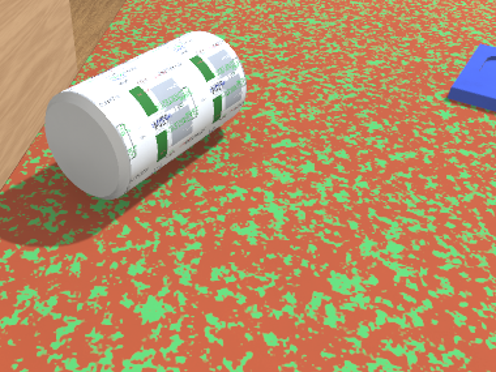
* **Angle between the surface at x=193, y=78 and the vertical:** 46°
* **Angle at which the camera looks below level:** 37°
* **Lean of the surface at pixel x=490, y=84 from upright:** 83°
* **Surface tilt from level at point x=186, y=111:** 70°
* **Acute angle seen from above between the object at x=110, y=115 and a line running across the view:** 58°
